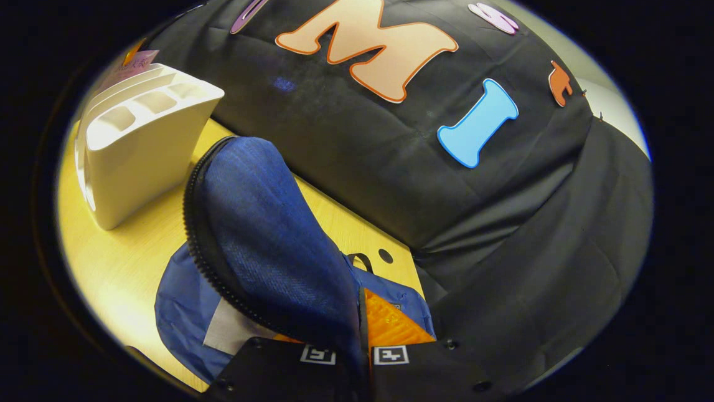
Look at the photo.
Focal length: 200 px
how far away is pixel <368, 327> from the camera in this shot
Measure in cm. around 8.6 centimeters
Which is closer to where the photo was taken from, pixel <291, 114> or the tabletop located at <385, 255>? pixel <291, 114>
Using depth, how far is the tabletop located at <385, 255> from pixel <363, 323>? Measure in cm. around 41.2 centimeters
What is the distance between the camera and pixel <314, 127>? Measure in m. around 0.432 meters
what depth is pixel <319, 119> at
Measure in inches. around 16.6 inches
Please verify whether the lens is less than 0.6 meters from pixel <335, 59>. yep
